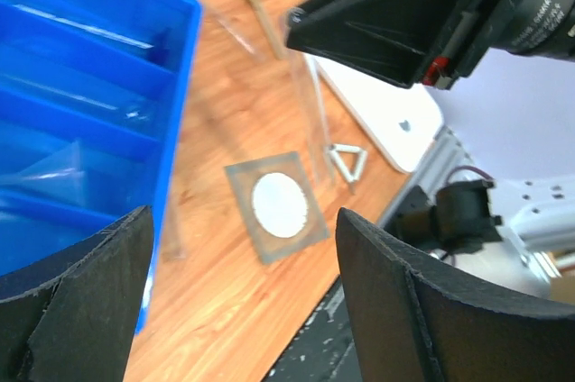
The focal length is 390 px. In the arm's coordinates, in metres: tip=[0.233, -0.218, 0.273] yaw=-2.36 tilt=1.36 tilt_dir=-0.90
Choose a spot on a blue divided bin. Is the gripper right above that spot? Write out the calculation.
Blue divided bin: at (18, 150)
Where the gripper would land: (107, 293)
Gap right in the picture ≈ -0.101 m
Gap up in the picture ≈ 0.118 m
Picture right, in the arm's axes = (cos(yaw), sin(yaw)) = (cos(-2.36), sin(-2.36)) = (-0.710, -0.704)
Picture up, in the arm's axes = (-sin(yaw), cos(yaw)) = (0.704, -0.710)
Move = gap right × picture right + gap up × picture up = -0.101 × (-0.710, -0.704) + 0.118 × (0.704, -0.710) = (0.155, -0.013) m
Goal = tip + move = (0.233, -0.218) + (0.155, -0.013) = (0.388, -0.231) m
Distance to move = √(0.155² + (-0.013)²) = 0.156 m
Lined up (within 0.02 m)? 0.156 ≥ 0.02, so no
